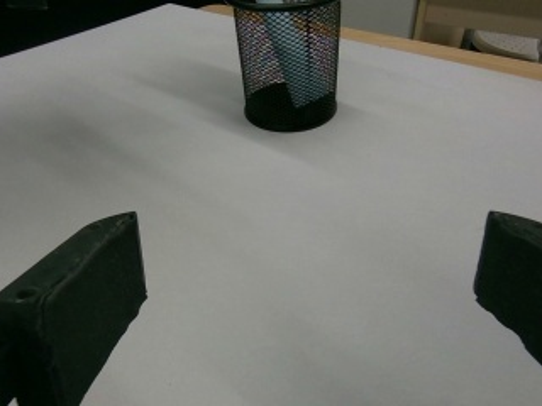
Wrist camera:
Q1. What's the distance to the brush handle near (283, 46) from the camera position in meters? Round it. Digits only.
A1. 0.26

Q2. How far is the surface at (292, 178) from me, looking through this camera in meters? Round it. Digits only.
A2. 0.26

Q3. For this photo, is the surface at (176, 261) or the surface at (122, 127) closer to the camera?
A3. surface at (176, 261)

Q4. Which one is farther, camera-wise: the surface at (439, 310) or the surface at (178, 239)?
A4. surface at (178, 239)

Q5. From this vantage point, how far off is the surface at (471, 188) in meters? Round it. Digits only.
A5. 0.24

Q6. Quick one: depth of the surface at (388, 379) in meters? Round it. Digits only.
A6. 0.16

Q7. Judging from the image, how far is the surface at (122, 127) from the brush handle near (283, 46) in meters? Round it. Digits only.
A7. 0.17

